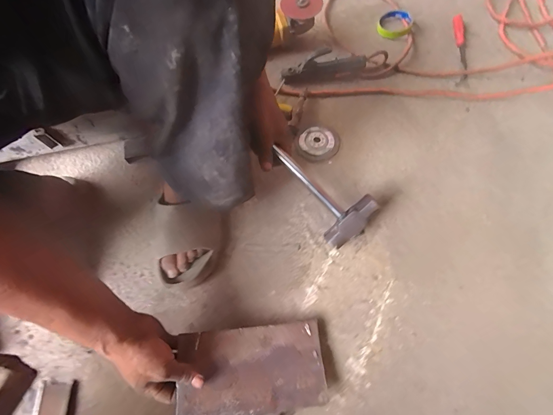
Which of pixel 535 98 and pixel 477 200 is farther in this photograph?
pixel 535 98

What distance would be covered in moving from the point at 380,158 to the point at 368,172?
1.62 inches

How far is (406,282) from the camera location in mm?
530

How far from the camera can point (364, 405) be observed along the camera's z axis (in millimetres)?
460

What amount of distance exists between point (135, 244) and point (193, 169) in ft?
0.835

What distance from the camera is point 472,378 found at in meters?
0.473

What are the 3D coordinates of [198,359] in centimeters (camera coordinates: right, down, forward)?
(-11.2, 21.8, 42.7)

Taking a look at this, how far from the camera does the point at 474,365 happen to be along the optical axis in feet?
1.577

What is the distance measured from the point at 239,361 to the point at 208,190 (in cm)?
25.8

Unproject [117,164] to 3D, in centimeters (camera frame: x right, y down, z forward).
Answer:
(-33.6, -9.2, 62.7)

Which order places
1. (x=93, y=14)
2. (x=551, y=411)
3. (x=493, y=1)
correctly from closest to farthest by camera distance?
(x=93, y=14) → (x=551, y=411) → (x=493, y=1)

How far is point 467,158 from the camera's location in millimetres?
621

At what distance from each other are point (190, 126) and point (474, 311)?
1.799 feet

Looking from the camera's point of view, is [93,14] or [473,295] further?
[473,295]

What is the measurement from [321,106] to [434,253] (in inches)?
15.24

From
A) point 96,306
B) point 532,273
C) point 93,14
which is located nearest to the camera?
point 93,14

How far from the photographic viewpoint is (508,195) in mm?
591

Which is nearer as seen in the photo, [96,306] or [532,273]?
[96,306]

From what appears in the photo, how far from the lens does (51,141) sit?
56.6 centimetres

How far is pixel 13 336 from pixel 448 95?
980mm

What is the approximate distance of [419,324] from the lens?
0.505 meters

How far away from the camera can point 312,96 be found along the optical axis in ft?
2.244

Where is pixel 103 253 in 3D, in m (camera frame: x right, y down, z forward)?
(-0.322, 0.085, 0.554)
